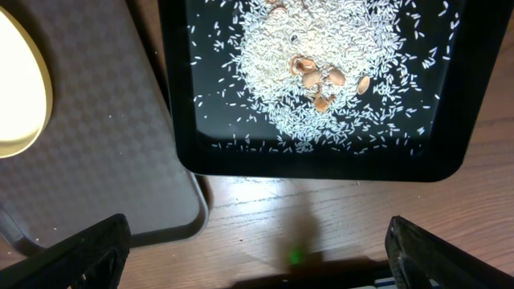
<question>In the gripper frame, how far must I translate up or down so I'm aligned with the black tray near x=458, y=80? Reply in plain English.</question>
<answer>It's 0.025 m up.</answer>
<question>Ignoring left-right and up-down, how far ahead of the fingers along the gripper's axis is the black tray near x=458, y=80? Reply in plain English.</question>
<answer>Roughly 0.172 m.</answer>
<question>I need to center on the black tray near x=458, y=80. Shift left or right? Reply in plain English.</question>
<answer>Going by the photo, right.</answer>
